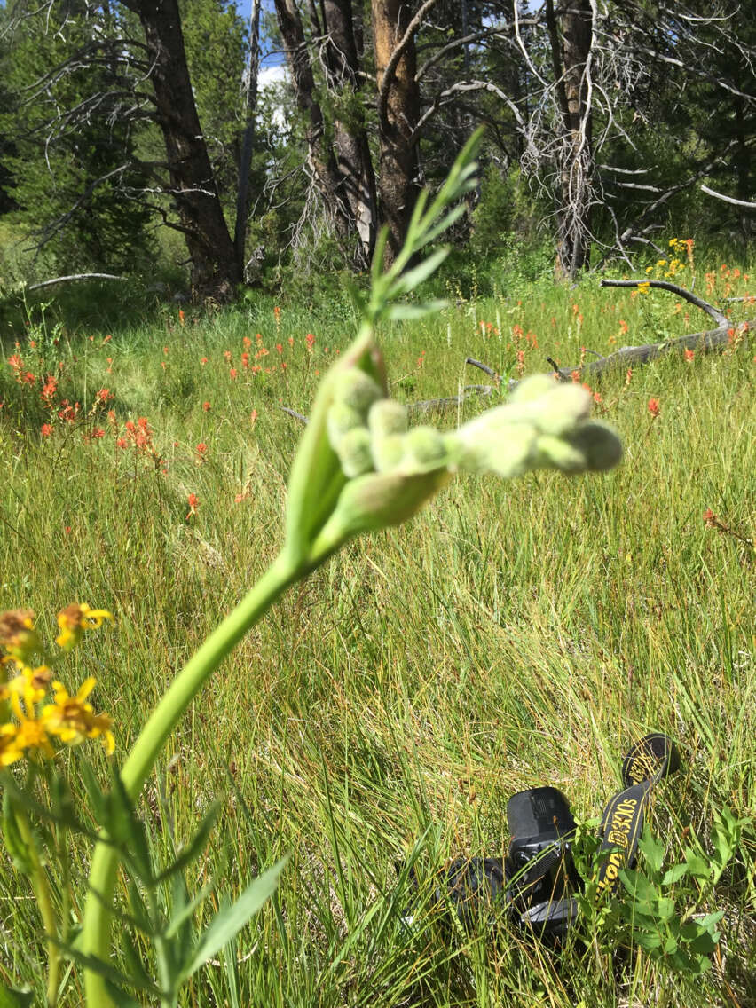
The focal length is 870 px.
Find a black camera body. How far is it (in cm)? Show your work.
Pixel: (520, 872)
Endpoints: (469, 926), (570, 814)
Size in the image = √((570 − 469)² + (926 − 814)²) = 151 px
Real size ≈ 14.0 cm
Distance = focal length × real size / size in the image = 870 × 14.0 / 151 = 80.7 cm
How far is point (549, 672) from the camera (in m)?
1.062
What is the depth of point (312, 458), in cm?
38.2
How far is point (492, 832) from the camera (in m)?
0.885
